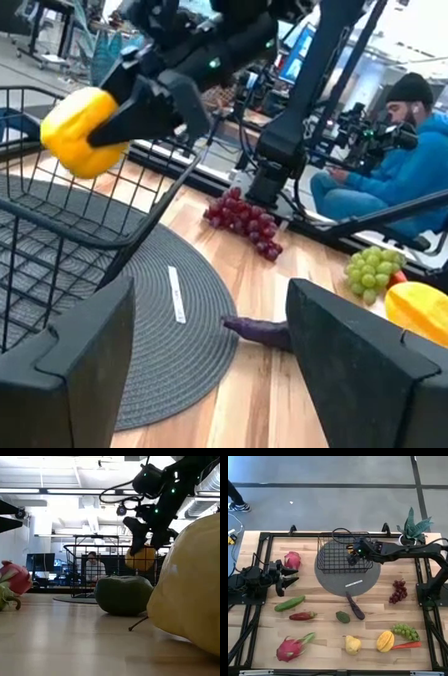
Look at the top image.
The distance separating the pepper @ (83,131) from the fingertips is 23.9 centimetres.
